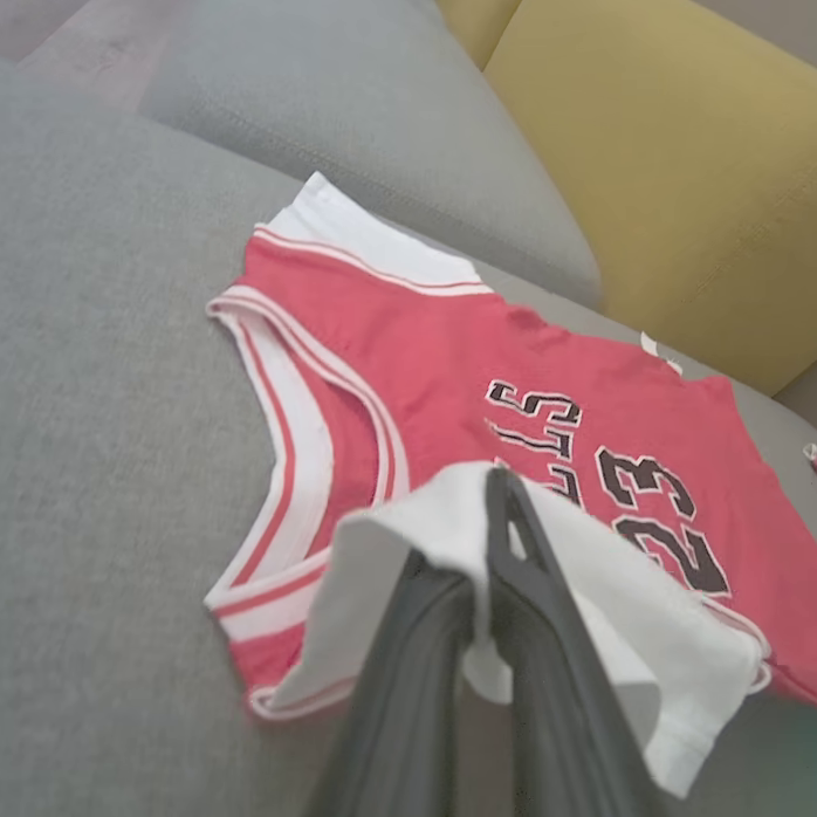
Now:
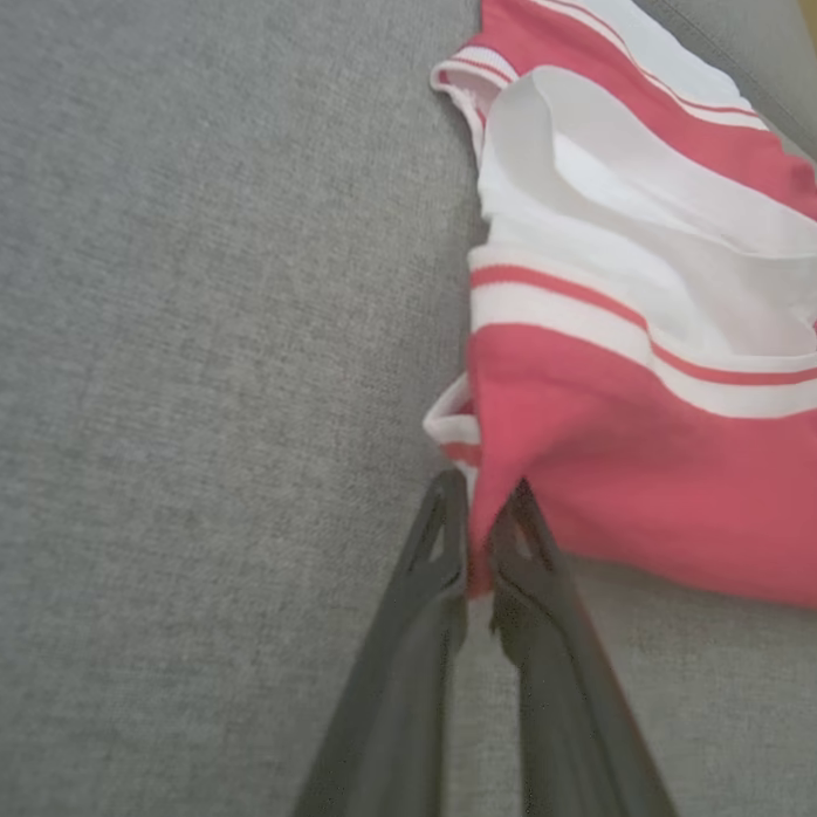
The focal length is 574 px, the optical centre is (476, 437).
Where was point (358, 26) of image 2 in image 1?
[149, 285]
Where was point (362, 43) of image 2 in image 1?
[151, 295]
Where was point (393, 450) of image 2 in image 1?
[179, 542]
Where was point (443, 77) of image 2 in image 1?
[214, 308]
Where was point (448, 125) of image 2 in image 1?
[219, 335]
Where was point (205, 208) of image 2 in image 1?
[37, 414]
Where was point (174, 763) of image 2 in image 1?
[21, 757]
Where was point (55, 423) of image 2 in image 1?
out of view
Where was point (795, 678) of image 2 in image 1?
hidden
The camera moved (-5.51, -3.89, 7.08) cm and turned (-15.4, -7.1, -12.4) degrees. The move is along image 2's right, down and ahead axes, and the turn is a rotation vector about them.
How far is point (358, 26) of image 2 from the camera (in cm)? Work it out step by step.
In image 1: (149, 285)
Lens distortion: too large to triangulate
Depth by eye: about 16.2 cm
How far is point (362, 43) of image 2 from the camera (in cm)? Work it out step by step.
In image 1: (151, 295)
Lens distortion: small
With the camera's turn undone = (151, 295) rotated by (15.4, 7.1, 12.4) degrees = (262, 64)
Disparity in x = 262 - 362 = -100 px
Pixels from centre = 262 - 476 = -214 px
Depth = (focal length * move right - pixels from centre * move ahead) / disparity = (574 * (-5.51) - (-214) * 7.08) / (-100) = (-3162.74 - (-1515.12)) / (-100) = -1647.62 / (-100) = 16.5 cm
